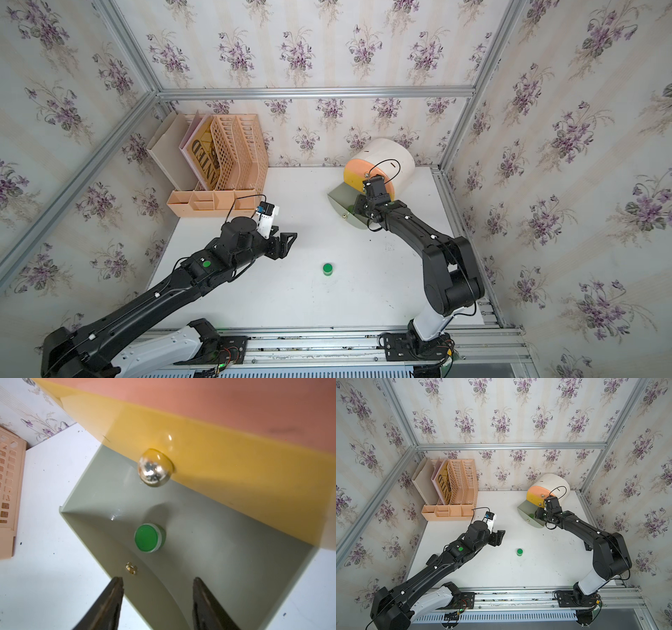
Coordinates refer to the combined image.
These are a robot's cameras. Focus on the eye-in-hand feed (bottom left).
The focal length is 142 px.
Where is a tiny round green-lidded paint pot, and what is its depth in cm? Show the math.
Location: (148, 537)
Edge pixels: (144, 552), (154, 524)
Size in pixels = √((154 − 144)² + (552 − 524)²) = 30 px
Physical size ≈ 3.5 cm
Depth = focal length × physical size / size in pixels = 142 × 3.5 / 30 = 16.6 cm
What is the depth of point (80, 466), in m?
0.321
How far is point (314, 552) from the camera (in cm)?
9.0
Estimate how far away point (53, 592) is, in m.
0.282
